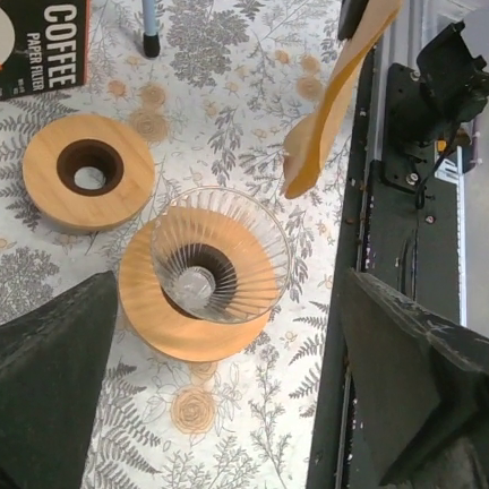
L/R offset to the box at (2, 42): left: 7.9in
TCP to the box at (2, 42) along tool axis: 12.1in
